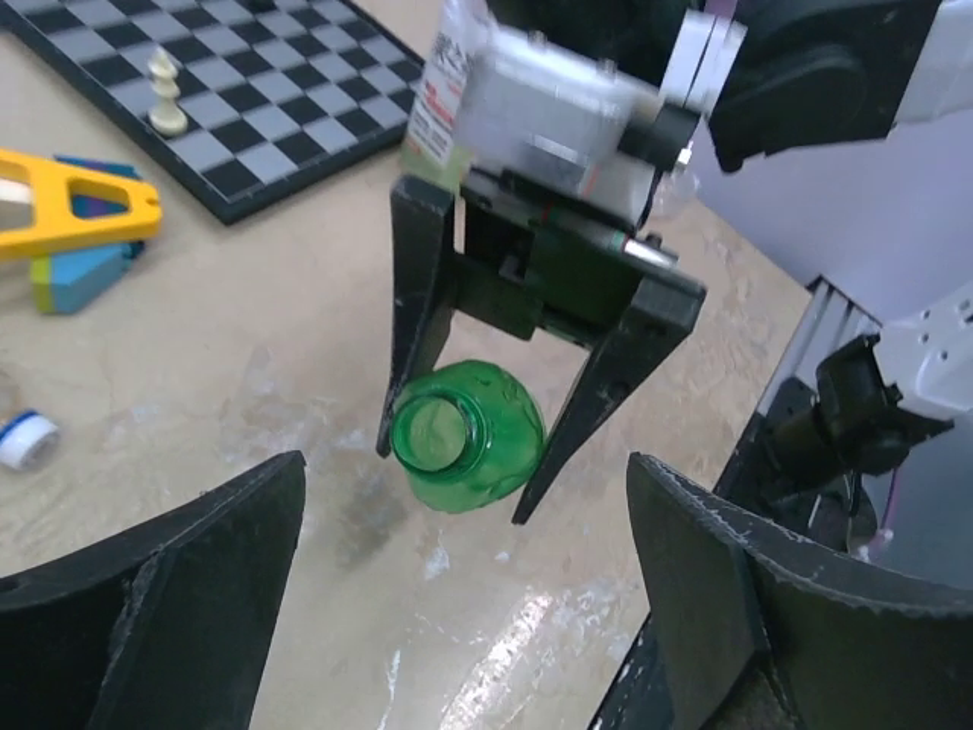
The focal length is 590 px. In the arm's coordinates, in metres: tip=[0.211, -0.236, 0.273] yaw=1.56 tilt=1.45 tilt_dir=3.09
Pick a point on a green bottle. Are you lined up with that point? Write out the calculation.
Green bottle: pixel (467, 426)
Where the gripper would land if lowered vertically: (342, 643)
Offset right in the image ≈ 0.010 m
Offset up in the image ≈ 0.028 m
Image right, in the arm's axes = (cos(yaw), sin(yaw)) = (cos(1.56), sin(1.56)) = (0.011, 1.000)
Image up, in the arm's axes = (-sin(yaw), cos(yaw)) = (-1.000, 0.011)
Move = offset right × image right + offset up × image up = 0.010 × (0.011, 1.000) + 0.028 × (-1.000, 0.011) = (-0.028, 0.010) m
Target = tip + move = (0.211, -0.236) + (-0.028, 0.010) = (0.183, -0.226) m
Distance to move = √((-0.028)² + 0.010²) = 0.030 m
Lined up (within 0.02 m)? 0.030 ≥ 0.02, so no
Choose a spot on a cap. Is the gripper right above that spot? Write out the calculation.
Cap: pixel (28, 437)
Where the gripper would land if lowered vertically: (342, 643)
Offset right in the image ≈ -0.186 m
Offset up in the image ≈ 0.087 m
Image right, in the arm's axes = (cos(yaw), sin(yaw)) = (cos(1.56), sin(1.56)) = (0.011, 1.000)
Image up, in the arm's axes = (-sin(yaw), cos(yaw)) = (-1.000, 0.011)
Move = offset right × image right + offset up × image up = -0.186 × (0.011, 1.000) + 0.087 × (-1.000, 0.011) = (-0.089, -0.185) m
Target = tip + move = (0.211, -0.236) + (-0.089, -0.185) = (0.122, -0.421) m
Distance to move = √((-0.089)² + (-0.185)²) = 0.205 m
Lined up (within 0.02 m)? 0.205 ≥ 0.02, so no
